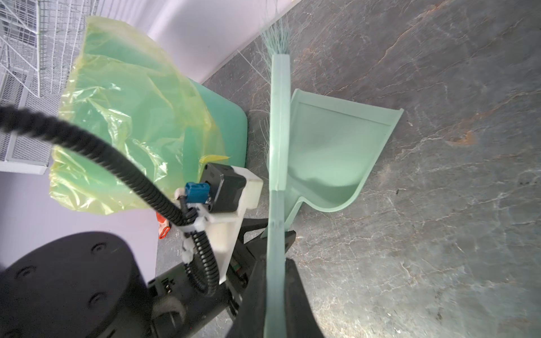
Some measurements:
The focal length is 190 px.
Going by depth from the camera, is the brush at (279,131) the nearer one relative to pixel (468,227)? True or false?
true

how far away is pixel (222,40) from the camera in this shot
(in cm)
47.8 cm

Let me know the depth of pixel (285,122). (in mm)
93 mm

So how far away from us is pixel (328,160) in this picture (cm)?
26.3 cm

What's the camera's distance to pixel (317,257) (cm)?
27.1 cm

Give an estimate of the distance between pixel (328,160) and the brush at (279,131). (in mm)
186 mm

